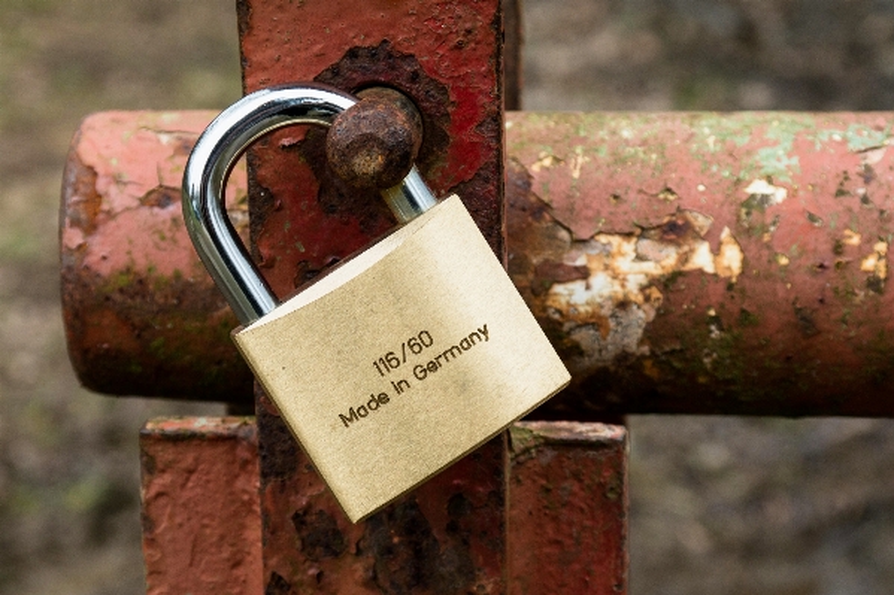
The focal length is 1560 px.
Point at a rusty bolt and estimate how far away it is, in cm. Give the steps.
Pixel: (375, 139)
Endpoints: (347, 181), (405, 96)
Apparent span = sqrt((405 - 347)**2 + (181 - 96)**2) = 103 px
True span ~ 2.3 cm
Depth = focal length * true span / apparent span = 1560 * 2.3 / 103 = 34.8 cm
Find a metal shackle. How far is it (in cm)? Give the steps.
Pixel: (221, 164)
Endpoints: (203, 263), (335, 90)
Apparent span = sqrt((335 - 203)**2 + (263 - 90)**2) = 218 px
True span ~ 5.1 cm
Depth = focal length * true span / apparent span = 1560 * 5.1 / 218 = 36.5 cm
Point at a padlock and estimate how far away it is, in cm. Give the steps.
Pixel: (375, 324)
Endpoints: (211, 124), (476, 446)
Apparent span = sqrt((476 - 211)**2 + (446 - 124)**2) = 417 px
True span ~ 9.6 cm
Depth = focal length * true span / apparent span = 1560 * 9.6 / 417 = 35.9 cm
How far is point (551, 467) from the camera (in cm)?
43.1
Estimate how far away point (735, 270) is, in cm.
42.9
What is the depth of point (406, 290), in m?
0.358
